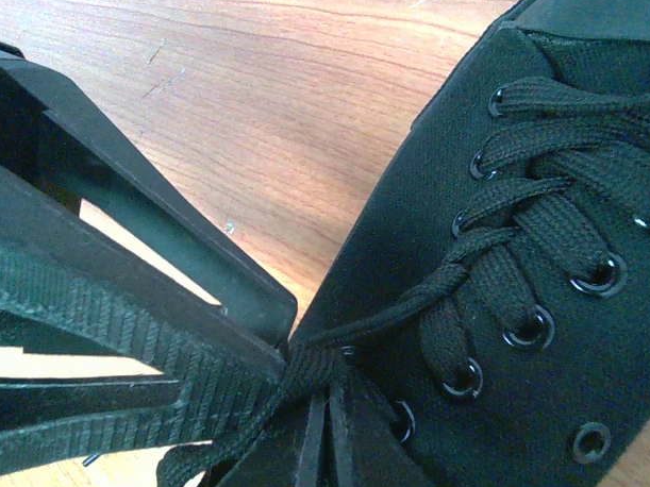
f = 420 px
Depth of the point at column 276, row 137 from the viewer?
I'd estimate 182 millimetres.
Between the point at column 335, row 53 and the point at column 13, row 367, which is further from where the shot was taken?
The point at column 13, row 367 is the farther one.
I need to know which of the point at column 248, row 430 and the point at column 309, row 20 is farther from the camera.
Looks like the point at column 309, row 20.
How much distance separates the camera from the point at column 535, row 78?
I'd estimate 97 millimetres.
